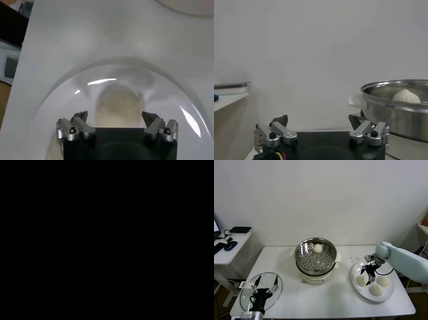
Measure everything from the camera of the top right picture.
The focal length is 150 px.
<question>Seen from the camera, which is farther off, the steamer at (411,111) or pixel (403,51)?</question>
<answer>pixel (403,51)</answer>
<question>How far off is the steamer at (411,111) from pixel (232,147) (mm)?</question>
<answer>781 mm</answer>
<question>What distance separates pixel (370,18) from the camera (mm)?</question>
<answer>647 mm</answer>
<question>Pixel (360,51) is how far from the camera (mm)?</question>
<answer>662 mm</answer>
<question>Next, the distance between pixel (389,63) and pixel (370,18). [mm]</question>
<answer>206 mm</answer>
